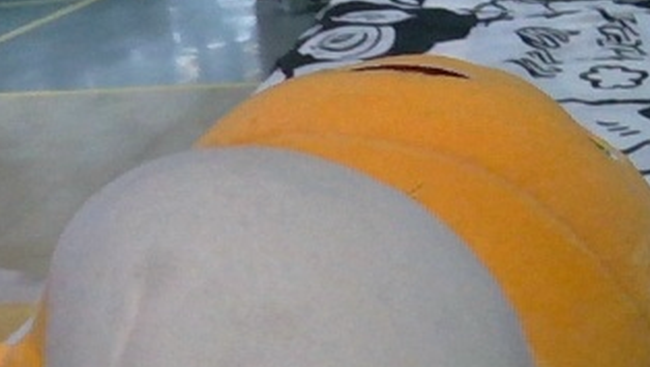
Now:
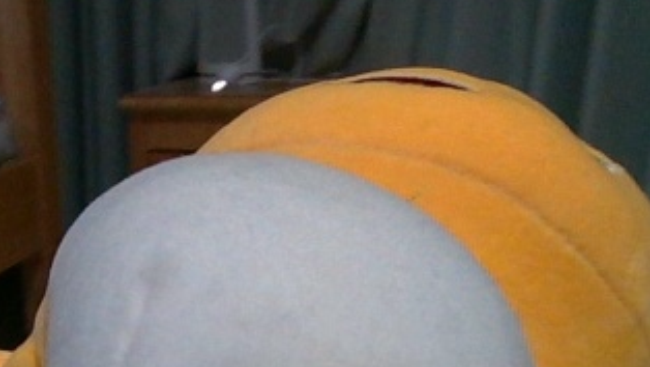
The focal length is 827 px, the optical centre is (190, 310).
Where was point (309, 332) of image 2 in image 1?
moved
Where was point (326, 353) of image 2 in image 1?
moved
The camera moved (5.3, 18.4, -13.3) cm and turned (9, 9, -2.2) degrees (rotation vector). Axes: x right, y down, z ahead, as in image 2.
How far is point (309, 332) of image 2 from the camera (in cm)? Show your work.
Same point in image 1: it moved, so can't triangulate
Estimated depth ≈ 6.9 cm
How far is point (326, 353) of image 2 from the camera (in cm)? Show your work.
Same point in image 1: it moved, so can't triangulate
Estimated depth ≈ 6.8 cm
